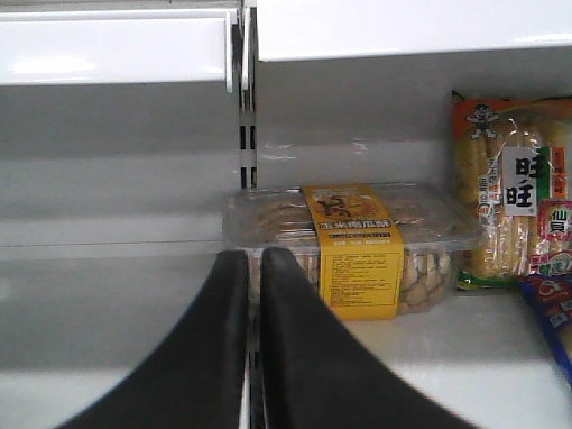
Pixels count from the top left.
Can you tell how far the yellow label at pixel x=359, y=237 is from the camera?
19.6 in

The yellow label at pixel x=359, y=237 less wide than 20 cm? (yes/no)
yes

